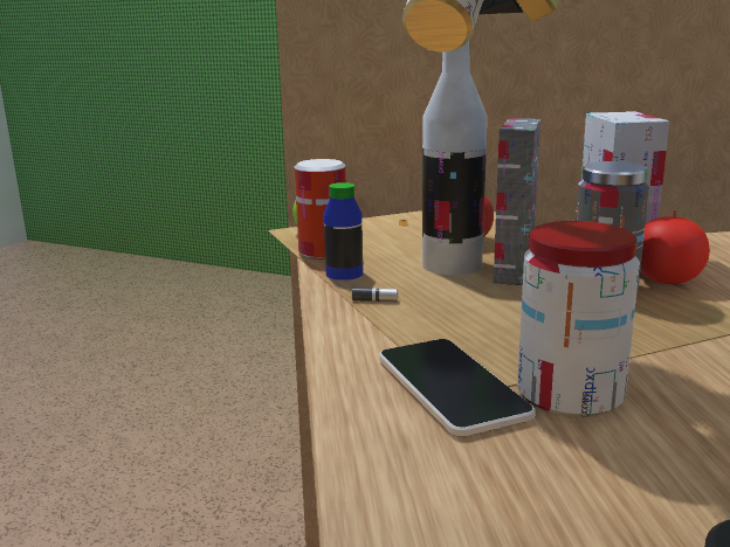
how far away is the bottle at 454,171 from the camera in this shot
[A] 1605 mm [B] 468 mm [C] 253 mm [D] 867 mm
D

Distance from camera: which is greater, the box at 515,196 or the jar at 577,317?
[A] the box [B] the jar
A

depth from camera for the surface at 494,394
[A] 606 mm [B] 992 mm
A

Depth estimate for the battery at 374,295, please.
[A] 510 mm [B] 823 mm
B

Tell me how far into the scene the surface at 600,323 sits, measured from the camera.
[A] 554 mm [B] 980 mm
A

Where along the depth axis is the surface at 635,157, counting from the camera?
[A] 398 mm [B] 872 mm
B

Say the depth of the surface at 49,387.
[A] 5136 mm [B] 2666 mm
B

